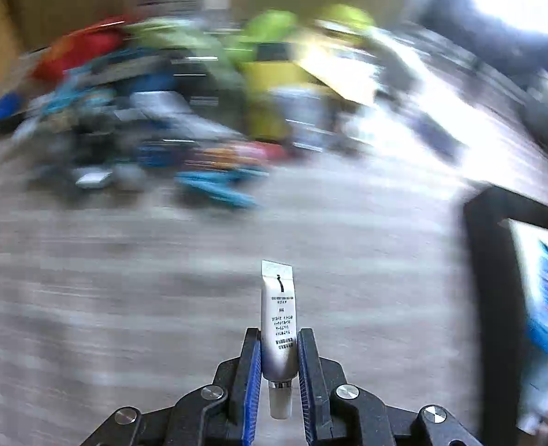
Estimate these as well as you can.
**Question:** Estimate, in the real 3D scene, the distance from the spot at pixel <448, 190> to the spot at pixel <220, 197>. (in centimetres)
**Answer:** 19.6

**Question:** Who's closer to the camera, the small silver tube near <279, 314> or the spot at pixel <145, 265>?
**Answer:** small silver tube near <279, 314>

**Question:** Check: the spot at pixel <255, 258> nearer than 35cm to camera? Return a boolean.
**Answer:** true

